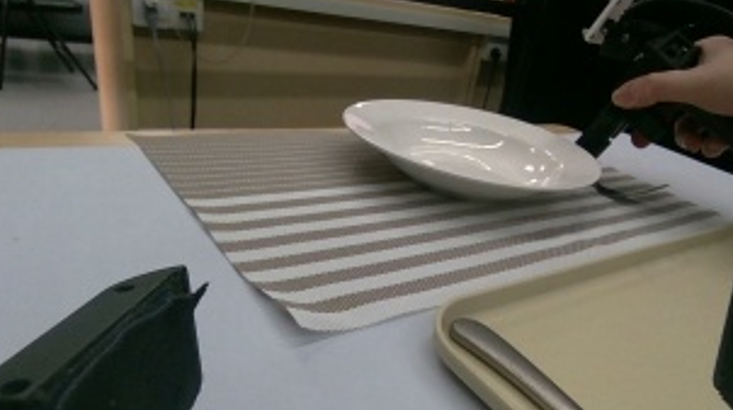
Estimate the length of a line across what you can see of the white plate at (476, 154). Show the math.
Physical size ≈ 19.1 cm
Edge pixels: (353, 129), (598, 178)
Size in pixels = √((598 − 353)² + (178 − 129)²) = 250 px
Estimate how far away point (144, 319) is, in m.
0.072
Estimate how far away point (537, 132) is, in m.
0.500
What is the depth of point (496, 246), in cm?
34.5
